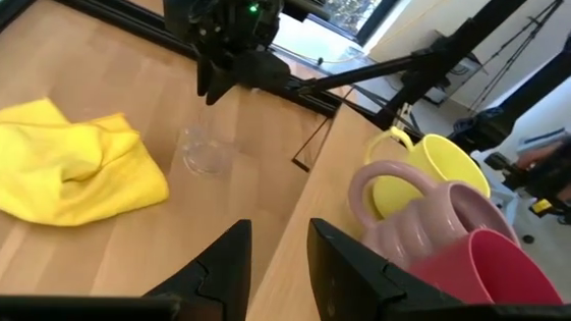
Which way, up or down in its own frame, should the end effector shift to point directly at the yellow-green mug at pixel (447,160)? down
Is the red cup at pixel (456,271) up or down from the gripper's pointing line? down
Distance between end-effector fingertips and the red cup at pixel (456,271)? 14.1 centimetres
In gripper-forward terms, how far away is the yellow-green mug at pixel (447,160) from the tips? 25.6 centimetres
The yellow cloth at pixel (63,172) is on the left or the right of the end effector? left
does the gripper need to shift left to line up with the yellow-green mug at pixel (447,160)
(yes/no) no
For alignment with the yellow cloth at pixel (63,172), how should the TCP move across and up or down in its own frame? 20.5 centimetres to the left, then 6.0 centimetres down
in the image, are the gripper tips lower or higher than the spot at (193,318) higher
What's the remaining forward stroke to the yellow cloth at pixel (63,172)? 22.6 centimetres
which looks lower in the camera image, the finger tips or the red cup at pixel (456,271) the red cup at pixel (456,271)
